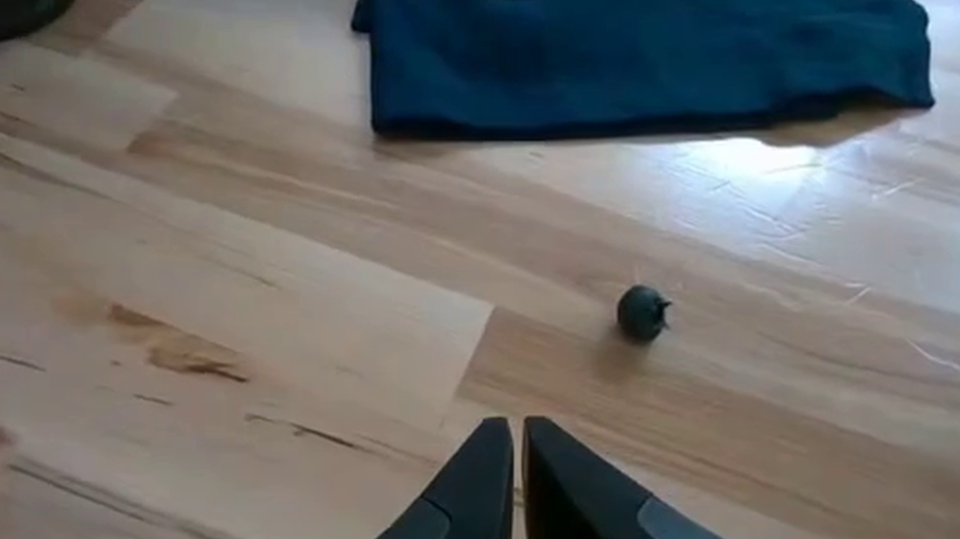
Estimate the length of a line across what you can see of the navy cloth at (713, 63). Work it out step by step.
Real size ≈ 21.8 cm
Edges: (369, 63), (930, 63)
Apparent size = 930 - 369 = 561 px
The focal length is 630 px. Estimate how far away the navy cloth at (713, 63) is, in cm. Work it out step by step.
Depth = focal length · real size / apparent size = 630 · 21.8 / 561 = 24.5 cm
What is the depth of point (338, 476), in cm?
16.3
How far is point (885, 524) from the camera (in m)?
0.160
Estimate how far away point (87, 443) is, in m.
0.166
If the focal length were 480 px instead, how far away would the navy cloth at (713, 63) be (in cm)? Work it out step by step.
Depth = focal length · real size / apparent size = 480 · 21.8 / 561 = 18.7 cm
